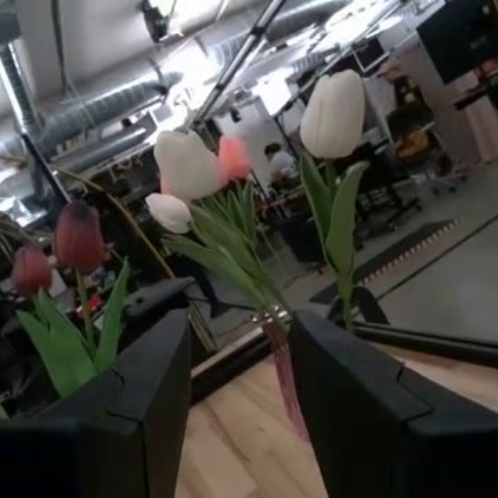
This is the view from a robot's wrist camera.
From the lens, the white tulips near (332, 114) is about 23.5 cm away.
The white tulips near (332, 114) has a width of 3.2 cm.
